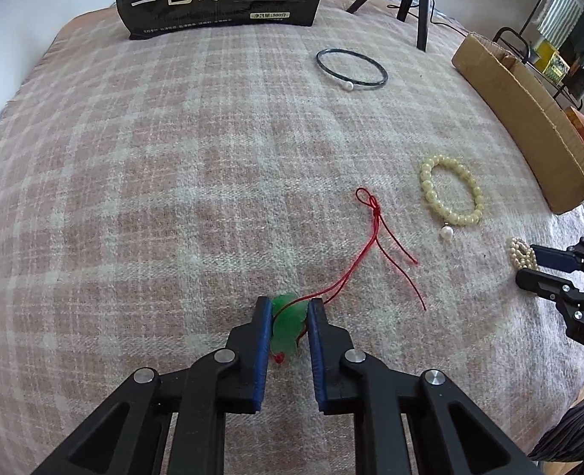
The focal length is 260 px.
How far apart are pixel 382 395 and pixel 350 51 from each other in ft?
0.948

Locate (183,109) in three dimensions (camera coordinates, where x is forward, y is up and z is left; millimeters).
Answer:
(161, 92, 78)

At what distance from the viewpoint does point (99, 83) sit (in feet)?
0.553

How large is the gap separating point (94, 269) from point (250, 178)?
0.104m

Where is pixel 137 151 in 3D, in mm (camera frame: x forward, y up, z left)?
(144, 56, 100)

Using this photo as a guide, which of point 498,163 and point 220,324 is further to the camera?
point 498,163

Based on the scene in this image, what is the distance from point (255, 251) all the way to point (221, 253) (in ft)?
0.055

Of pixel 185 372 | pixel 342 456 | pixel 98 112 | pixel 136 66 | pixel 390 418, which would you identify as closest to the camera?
pixel 390 418

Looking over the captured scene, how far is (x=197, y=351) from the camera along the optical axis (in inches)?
4.30

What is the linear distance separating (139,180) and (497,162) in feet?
0.978

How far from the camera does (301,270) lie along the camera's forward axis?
5.14 inches

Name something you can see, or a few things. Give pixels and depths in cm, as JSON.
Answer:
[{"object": "green pendant", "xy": [287, 328], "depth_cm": 12.0}]

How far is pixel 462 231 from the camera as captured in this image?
0.502 feet

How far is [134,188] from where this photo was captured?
0.134 m

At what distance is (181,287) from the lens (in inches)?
4.69

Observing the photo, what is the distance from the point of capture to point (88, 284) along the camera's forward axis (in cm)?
11.1

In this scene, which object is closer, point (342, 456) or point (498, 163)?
point (342, 456)

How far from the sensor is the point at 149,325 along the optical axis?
110mm
